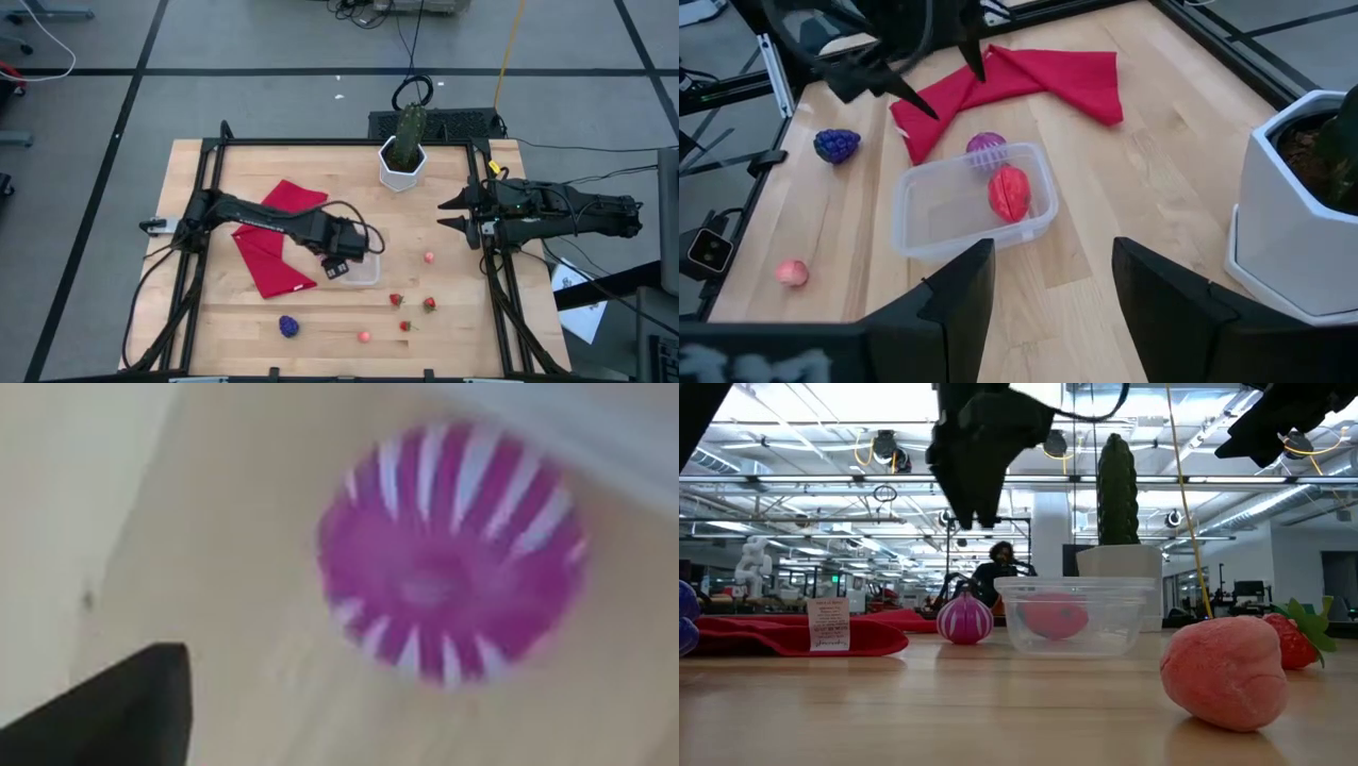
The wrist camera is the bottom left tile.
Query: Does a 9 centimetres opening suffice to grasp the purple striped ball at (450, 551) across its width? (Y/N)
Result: Y
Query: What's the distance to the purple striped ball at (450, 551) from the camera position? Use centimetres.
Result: 18
